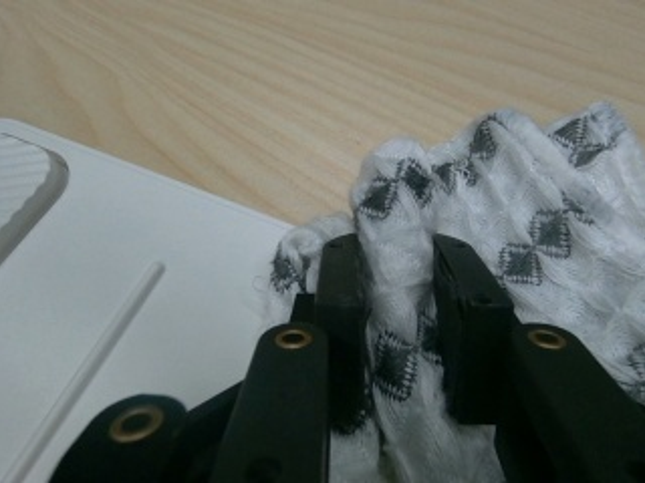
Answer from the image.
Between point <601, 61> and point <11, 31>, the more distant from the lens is point <11, 31>.
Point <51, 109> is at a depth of 0.167 m.
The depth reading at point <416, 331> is 0.083 m.
